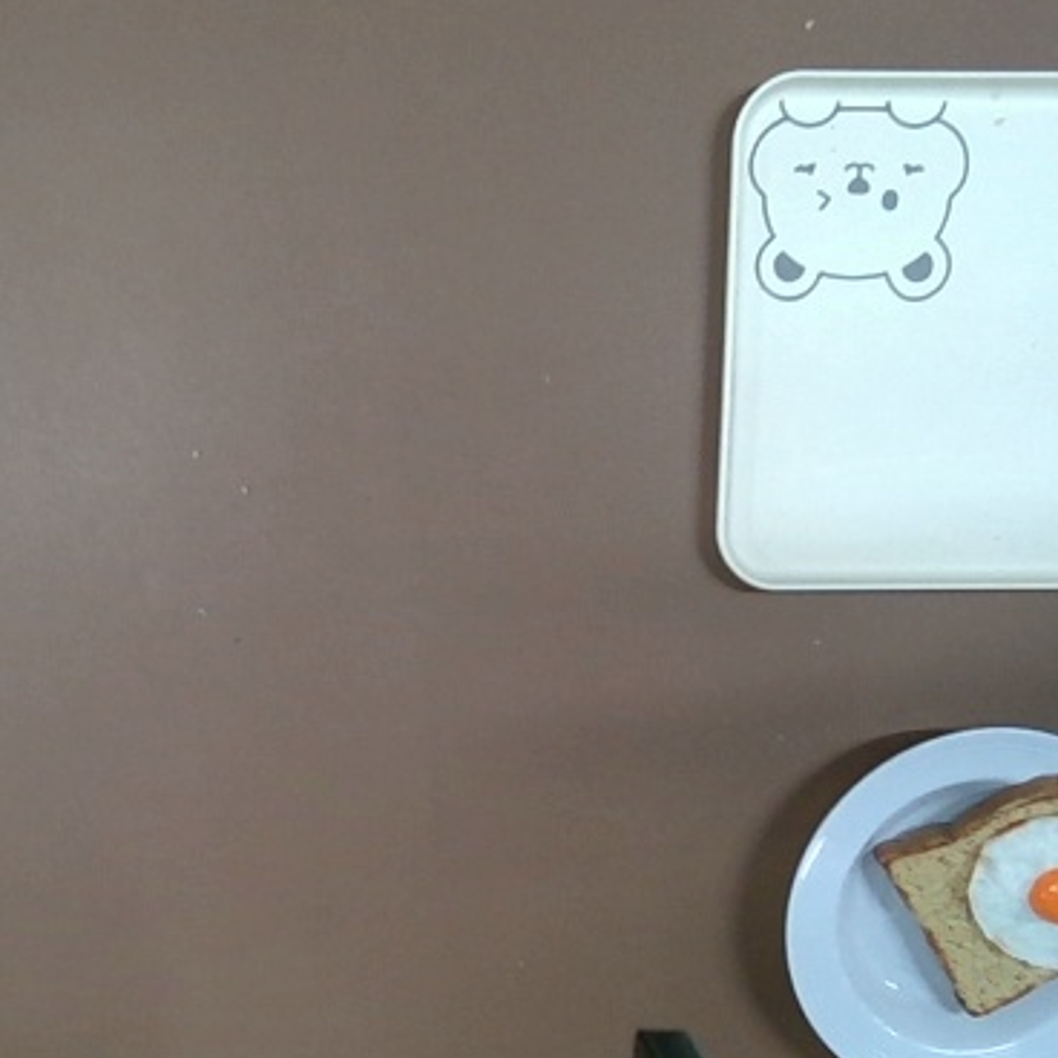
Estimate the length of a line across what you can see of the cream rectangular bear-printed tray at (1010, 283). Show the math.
Real span ≈ 26.8 cm
Opposite edges: (1003, 76), (1003, 587)
Span in pixels = 587 - 76 = 511 px
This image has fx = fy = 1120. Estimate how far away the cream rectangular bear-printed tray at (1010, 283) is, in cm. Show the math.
Depth = focal length * real span / span in pixels = 1120 * 26.8 / 511 = 58.7 cm
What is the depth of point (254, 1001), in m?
0.649
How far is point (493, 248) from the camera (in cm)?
58.7
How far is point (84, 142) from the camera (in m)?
0.575
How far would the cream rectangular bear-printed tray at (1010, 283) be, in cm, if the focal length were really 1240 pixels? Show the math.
Depth = focal length * real span / span in pixels = 1240 * 26.8 / 511 = 65.0 cm
